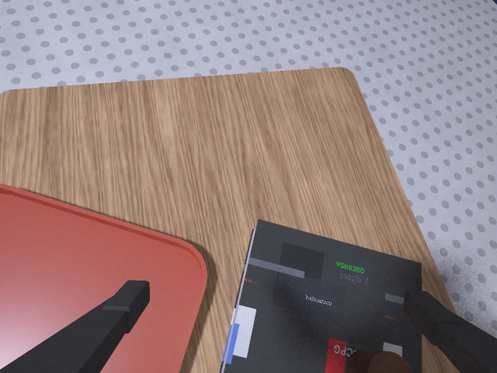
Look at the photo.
The gap from the gripper tips to the spot at pixel x=239, y=340 is around one hundred fifty millimetres.
Along its own axes, the gripper should go toward the spot at pixel x=302, y=62 by fifty-two millimetres right and one hundred fifty-two millimetres up.
The axial distance from the jaws to the spot at pixel x=302, y=62 is three hundred twenty millimetres.
In the camera picture, the jaws need to travel toward the spot at pixel x=339, y=40 by going up.
The lateral move that lines the hand up with the spot at pixel x=339, y=40 is one hundred four millimetres right.
With respect to the fingers, the tray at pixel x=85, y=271 is located on the left.
